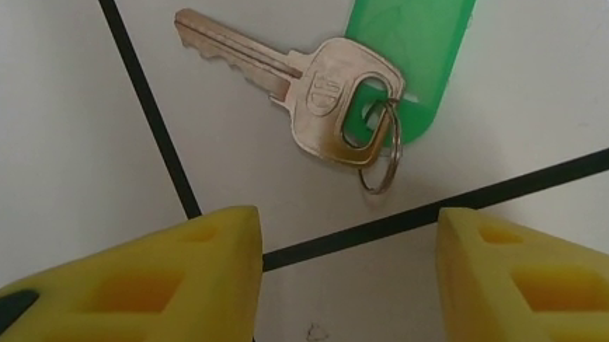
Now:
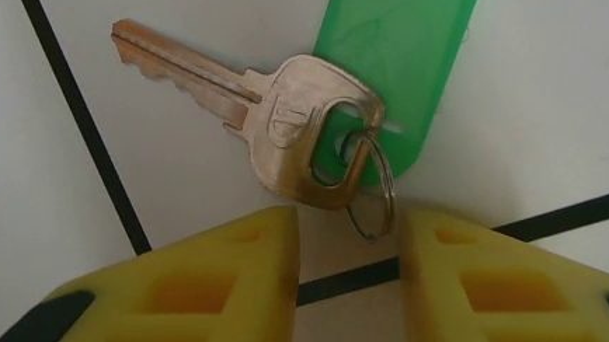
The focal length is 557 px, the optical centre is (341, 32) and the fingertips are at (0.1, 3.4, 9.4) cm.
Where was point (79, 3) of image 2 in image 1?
out of view
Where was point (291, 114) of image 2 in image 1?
[327, 87]
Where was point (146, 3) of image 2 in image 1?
out of view
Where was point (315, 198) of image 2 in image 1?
[346, 158]
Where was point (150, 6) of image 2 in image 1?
out of view
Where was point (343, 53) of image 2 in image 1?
[370, 36]
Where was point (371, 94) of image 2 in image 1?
[393, 70]
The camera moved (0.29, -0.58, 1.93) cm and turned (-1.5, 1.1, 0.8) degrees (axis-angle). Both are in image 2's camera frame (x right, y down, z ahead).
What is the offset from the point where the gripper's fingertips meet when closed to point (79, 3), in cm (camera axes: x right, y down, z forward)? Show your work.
Same point in image 1: out of view, so can't triangulate
Depth by eye ≈ 10.4 cm
Right of the camera = (x - centre x) · depth / focal length = (79 - 341) · 10.4 / 557 = -4.9 cm
Down from the camera = (y - centre y) · depth / focal length = (3 - 32) · 10.4 / 557 = -0.5 cm
Offset = (right, down, depth) - fingertips = (-4.9, -0.5, 10.4) - (0.1, 3.4, 9.4) = (-5.0, -3.9, 1.0) cm
Between the fingers? no
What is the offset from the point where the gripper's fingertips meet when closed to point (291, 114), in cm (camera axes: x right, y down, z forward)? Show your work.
Same point in image 1: (327, 87)
Lens distortion: small
Corrected for the turn = (327, 87) rotated by (1.5, -1.1, -0.8) degrees = (317, 73)
Disparity in y = 73 - 114 = -41 px
Pixels from centre = 73 - 32 = 41 px
Depth = (focal length · move down - pixels from centre · move ahead) / disparity = (557 · (-0.58) - 41 · 1.93) / (-41) = (-323.06 - 79.13) / (-41) = -402.19 / (-41) = 9.8 cm
Right of the camera = (x - centre x) · depth / focal length = (291 - 341) · 9.8 / 557 = -0.9 cm
Down from the camera = (y - centre y) · depth / focal length = (114 - 32) · 9.8 / 557 = 1.4 cm
Offset = (right, down, depth) - fingertips = (-0.9, 1.4, 9.8) - (0.1, 3.4, 9.4) = (-1.0, -2.0, 0.4) cm
Between the fingers? maybe
